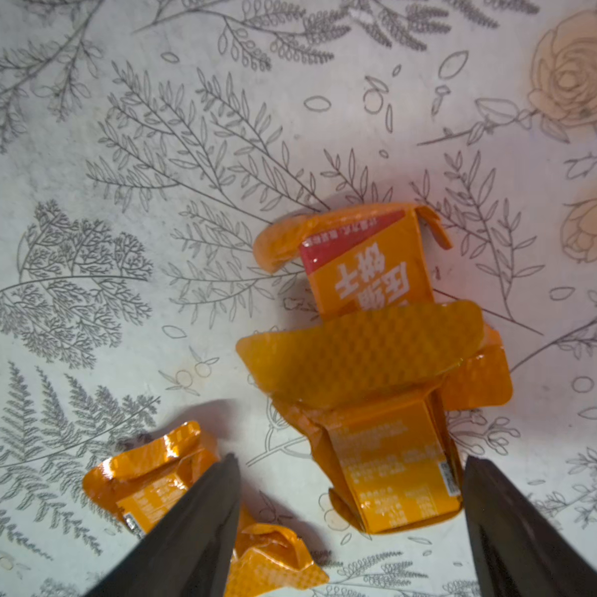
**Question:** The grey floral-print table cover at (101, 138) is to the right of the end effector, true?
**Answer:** no

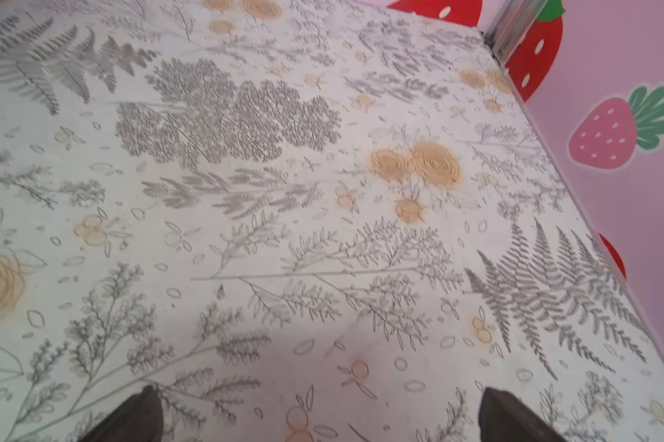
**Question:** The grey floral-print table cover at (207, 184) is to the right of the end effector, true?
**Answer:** no

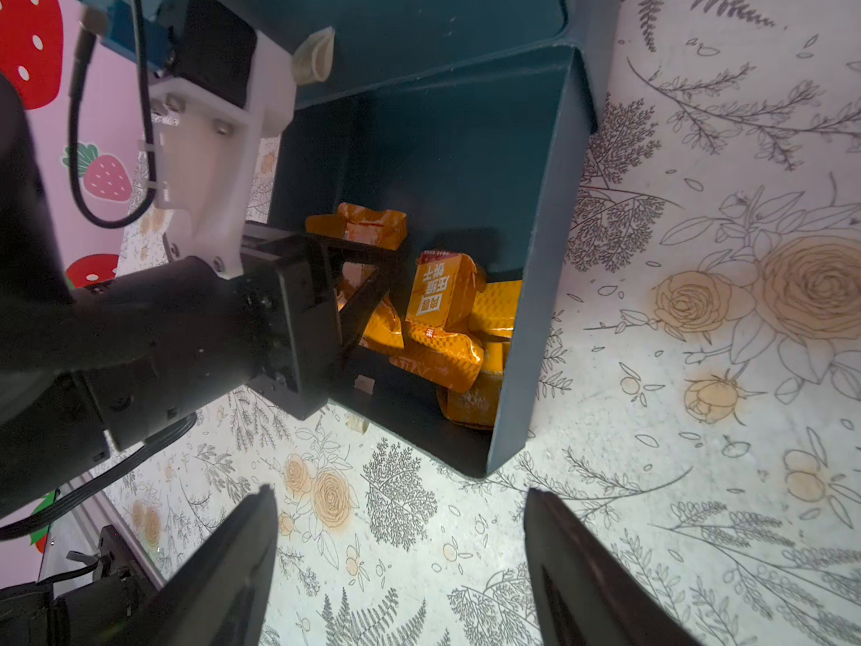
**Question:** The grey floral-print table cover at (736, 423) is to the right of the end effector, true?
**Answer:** yes

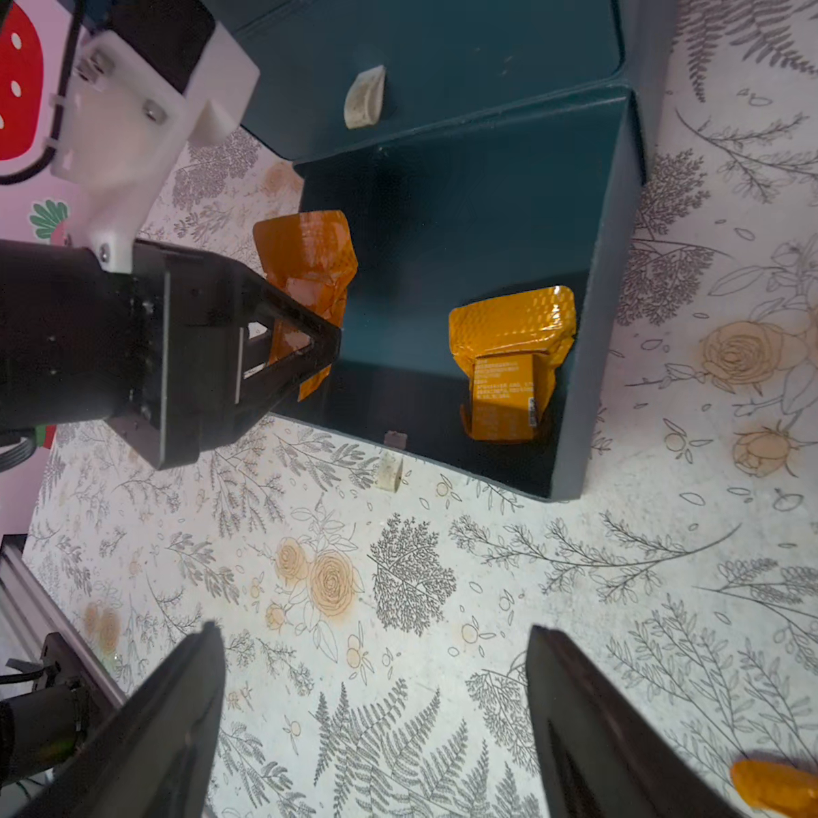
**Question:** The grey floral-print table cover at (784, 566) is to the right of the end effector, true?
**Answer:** yes

